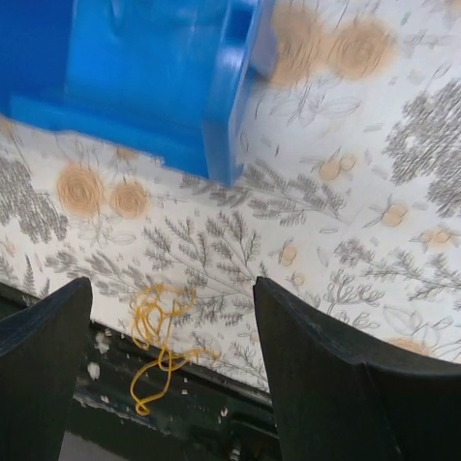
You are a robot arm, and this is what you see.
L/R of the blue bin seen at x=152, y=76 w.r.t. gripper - left
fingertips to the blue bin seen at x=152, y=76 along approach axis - 15.8 centimeters
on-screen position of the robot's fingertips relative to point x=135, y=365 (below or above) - above
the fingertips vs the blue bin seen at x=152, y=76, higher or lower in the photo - lower
